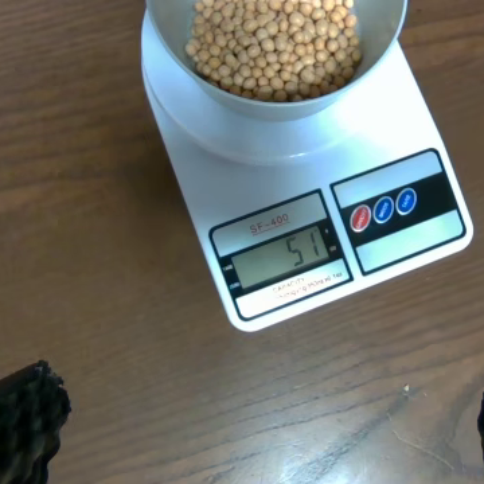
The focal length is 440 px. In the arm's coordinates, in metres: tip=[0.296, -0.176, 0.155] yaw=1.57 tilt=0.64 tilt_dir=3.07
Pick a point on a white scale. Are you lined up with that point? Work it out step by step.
White scale: at (324, 200)
Where the gripper would land if lowered vertically: (259, 350)
Offset right in the image ≈ 0.035 m
Offset up in the image ≈ 0.085 m
Image right, in the arm's axes = (cos(yaw), sin(yaw)) = (cos(1.57), sin(1.57)) = (0.001, 1.000)
Image up, in the arm's axes = (-sin(yaw), cos(yaw)) = (-1.000, 0.001)
Move = offset right × image right + offset up × image up = 0.035 × (0.001, 1.000) + 0.085 × (-1.000, 0.001) = (-0.085, 0.035) m
New position = tip + move = (0.296, -0.176) + (-0.085, 0.035) = (0.211, -0.141) m
Length of the move = √((-0.085)² + 0.035²) = 0.092 m
Lined up (within 0.02 m)? 0.092 ≥ 0.02, so no
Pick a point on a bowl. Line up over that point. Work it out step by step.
Bowl: at (262, 112)
Where the gripper would land if lowered vertically: (259, 350)
Offset right in the image ≈ -0.002 m
Offset up in the image ≈ 0.111 m
Image right, in the arm's axes = (cos(yaw), sin(yaw)) = (cos(1.57), sin(1.57)) = (0.001, 1.000)
Image up, in the arm's axes = (-sin(yaw), cos(yaw)) = (-1.000, 0.001)
Move = offset right × image right + offset up × image up = -0.002 × (0.001, 1.000) + 0.111 × (-1.000, 0.001) = (-0.111, -0.002) m
New position = tip + move = (0.296, -0.176) + (-0.111, -0.002) = (0.185, -0.178) m
Length of the move = √((-0.111)² + (-0.002)²) = 0.111 m
Lined up to begin with (within 0.02 m)? 0.111 ≥ 0.02, so no
